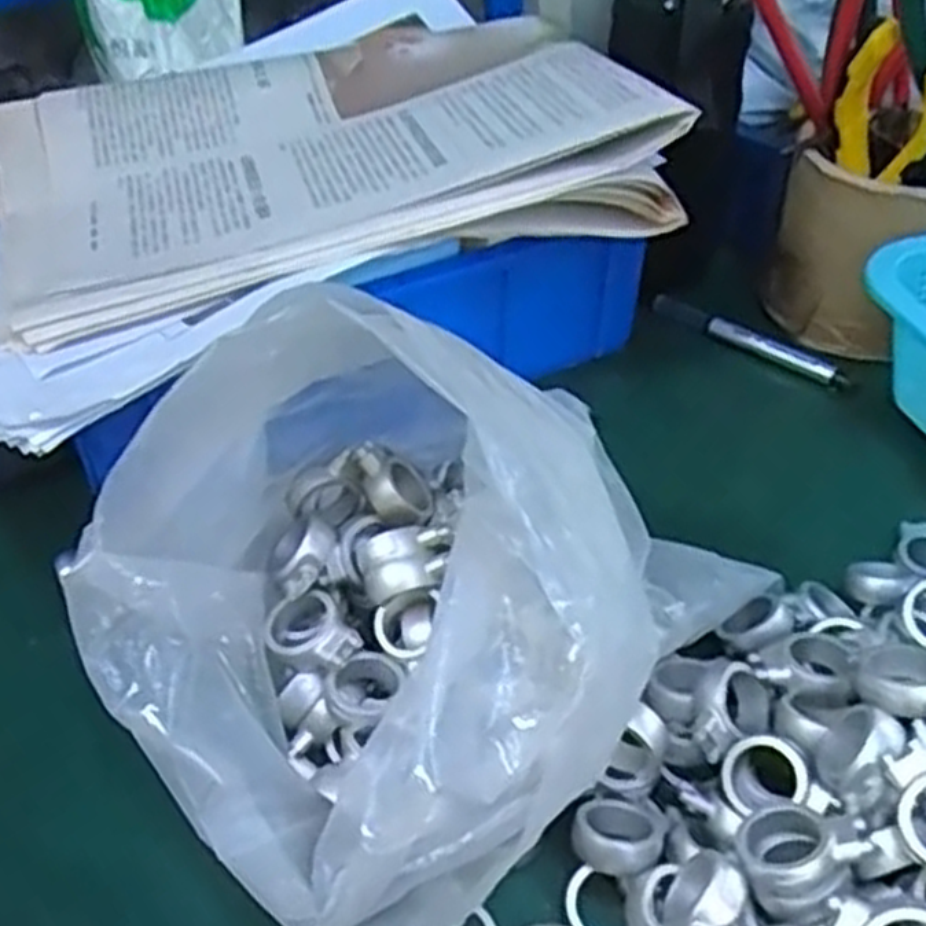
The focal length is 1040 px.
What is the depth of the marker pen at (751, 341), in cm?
52.7
